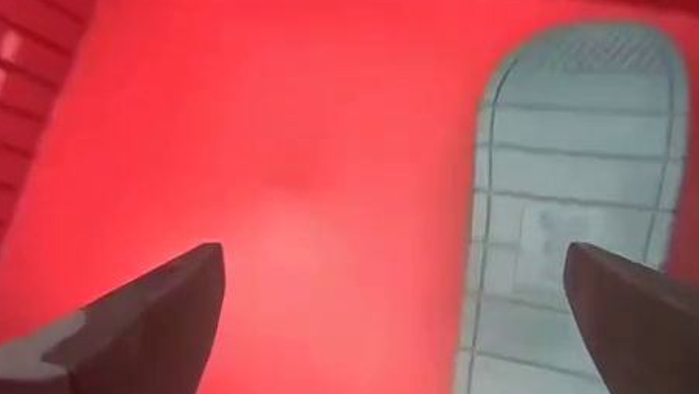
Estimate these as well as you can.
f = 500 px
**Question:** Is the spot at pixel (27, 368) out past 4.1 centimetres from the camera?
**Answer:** yes

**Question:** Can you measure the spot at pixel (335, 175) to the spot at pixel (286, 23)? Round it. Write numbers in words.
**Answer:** thirteen centimetres

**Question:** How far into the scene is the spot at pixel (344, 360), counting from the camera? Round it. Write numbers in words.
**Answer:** thirty-five centimetres

